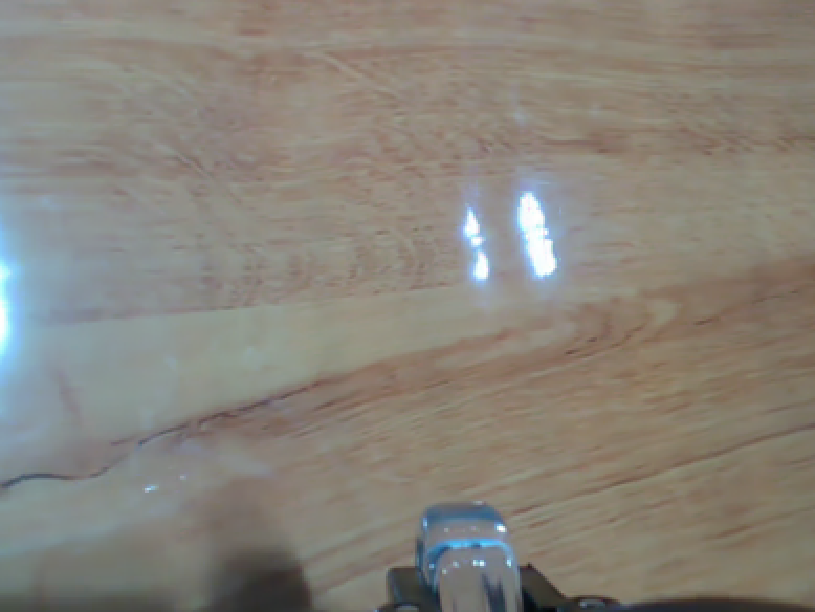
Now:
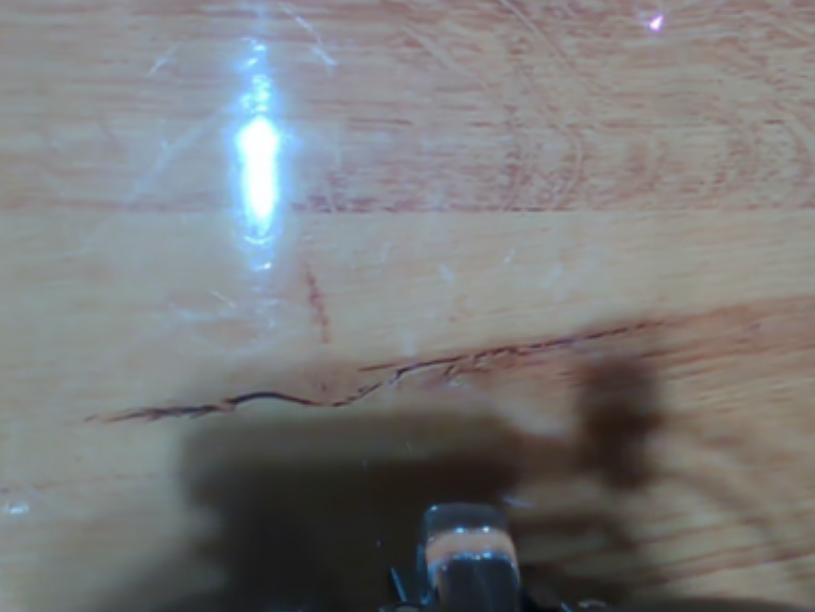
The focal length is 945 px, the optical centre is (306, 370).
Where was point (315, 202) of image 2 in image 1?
[56, 316]
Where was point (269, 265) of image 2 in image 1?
[22, 370]
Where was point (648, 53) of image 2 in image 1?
[291, 190]
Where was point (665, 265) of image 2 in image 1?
[325, 339]
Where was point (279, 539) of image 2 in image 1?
[57, 596]
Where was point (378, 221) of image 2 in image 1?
[108, 326]
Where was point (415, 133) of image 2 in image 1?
[129, 257]
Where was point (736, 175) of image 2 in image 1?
[363, 270]
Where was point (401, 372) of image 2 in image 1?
[142, 442]
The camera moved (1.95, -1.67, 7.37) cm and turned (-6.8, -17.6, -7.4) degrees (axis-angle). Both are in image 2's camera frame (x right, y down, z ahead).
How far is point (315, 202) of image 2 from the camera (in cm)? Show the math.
Match in image 1: (56, 316)
Lens distortion: small
With the camera's turn undone = (56, 316) rotated by (6.8, 17.6, 7.4) degrees = (366, 192)
Disparity in x = 366 - 315 = 51 px
Pixels from centre = 366 - 306 = 60 px
Depth = (focal length * move right - pixels from centre * move ahead) / disparity = (945 * 1.95 - 60 * 7.37) / 51 = (1842.75 - 442.2) / 51 = 1400.55 / 51 = 27.5 cm
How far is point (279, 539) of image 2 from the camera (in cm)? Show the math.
Match in image 1: (57, 596)
Lens distortion: small
With the camera's turn undone = (57, 596) rotated by (6.8, 17.6, 7.4) degrees = (336, 460)
Disparity in y = 460 - 539 = -79 px
Pixels from centre = 460 - 370 = 90 px
Depth = (focal length * move down - pixels from centre * move ahead) / disparity = (945 * (-1.67) - 90 * 7.37) / (-79) = (-1578.15 - 663.3) / (-79) = -2241.45 / (-79) = 28.4 cm
